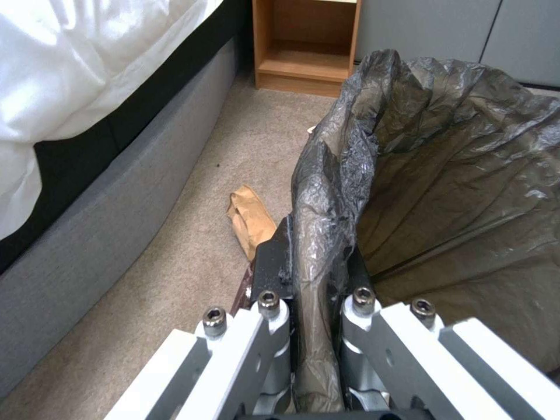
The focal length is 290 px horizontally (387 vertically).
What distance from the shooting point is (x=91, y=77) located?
0.461 metres

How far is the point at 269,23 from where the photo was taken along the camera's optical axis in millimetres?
1305

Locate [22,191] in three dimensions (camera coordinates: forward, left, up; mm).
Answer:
(385, 353, 22)

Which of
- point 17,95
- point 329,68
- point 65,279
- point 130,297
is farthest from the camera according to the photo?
point 329,68

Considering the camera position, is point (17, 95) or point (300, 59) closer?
point (17, 95)

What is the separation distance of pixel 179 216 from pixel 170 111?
214 millimetres

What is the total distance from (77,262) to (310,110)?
2.843ft

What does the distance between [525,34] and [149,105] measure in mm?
1411

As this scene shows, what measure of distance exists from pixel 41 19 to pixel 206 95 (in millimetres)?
576

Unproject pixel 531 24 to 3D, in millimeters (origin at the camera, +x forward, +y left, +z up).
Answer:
(1098, -985, 549)

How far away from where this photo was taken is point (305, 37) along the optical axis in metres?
1.404

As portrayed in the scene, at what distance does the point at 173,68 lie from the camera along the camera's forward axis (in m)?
0.746

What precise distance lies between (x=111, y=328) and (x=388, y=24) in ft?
4.415

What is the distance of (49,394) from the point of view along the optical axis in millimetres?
520

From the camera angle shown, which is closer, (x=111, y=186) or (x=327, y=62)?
(x=111, y=186)

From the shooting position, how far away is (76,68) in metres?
0.428

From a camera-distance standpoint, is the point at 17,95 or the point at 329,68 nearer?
the point at 17,95

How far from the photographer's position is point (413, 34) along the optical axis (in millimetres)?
1245

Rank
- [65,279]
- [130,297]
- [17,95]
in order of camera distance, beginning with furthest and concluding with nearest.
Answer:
1. [130,297]
2. [65,279]
3. [17,95]

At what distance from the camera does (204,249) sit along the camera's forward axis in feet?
2.385

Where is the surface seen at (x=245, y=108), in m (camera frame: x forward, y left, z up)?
(1.129, 0.135, 0.309)

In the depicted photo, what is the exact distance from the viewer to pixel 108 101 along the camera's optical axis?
1.719 ft

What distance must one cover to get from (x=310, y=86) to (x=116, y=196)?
857mm
